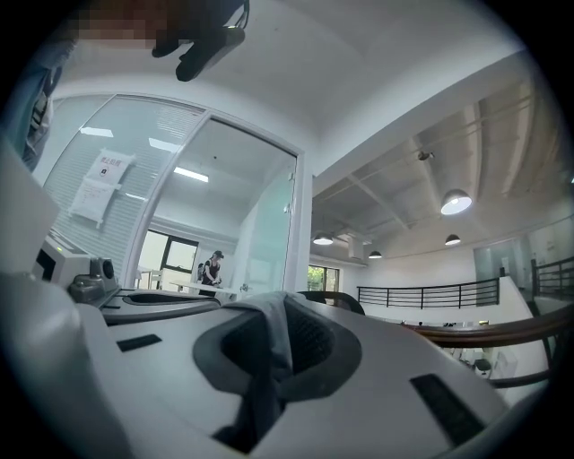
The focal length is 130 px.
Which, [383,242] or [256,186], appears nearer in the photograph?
[256,186]

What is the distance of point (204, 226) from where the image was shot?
10.364 ft

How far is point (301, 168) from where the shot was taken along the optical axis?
45.60 inches

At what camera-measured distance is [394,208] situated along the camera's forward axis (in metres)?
3.526

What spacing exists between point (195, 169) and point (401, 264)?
7.352 m

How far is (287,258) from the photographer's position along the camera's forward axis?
0.905 m

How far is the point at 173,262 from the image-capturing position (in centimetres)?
288.7

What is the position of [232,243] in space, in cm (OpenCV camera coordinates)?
(-144.8, 36.1, 357.3)

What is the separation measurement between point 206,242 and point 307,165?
3256mm

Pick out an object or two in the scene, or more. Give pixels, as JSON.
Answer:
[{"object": "cloth", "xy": [279, 333]}]

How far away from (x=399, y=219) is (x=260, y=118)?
16.420 ft

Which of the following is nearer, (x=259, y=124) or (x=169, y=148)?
(x=169, y=148)

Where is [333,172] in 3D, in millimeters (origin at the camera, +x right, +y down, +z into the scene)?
(419, -507, 1099)

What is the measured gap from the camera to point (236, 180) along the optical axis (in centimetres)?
308.1

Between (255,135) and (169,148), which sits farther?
(255,135)

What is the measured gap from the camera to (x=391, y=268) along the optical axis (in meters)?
4.604

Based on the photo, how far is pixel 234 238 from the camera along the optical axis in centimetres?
348.6

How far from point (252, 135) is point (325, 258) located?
4292 mm
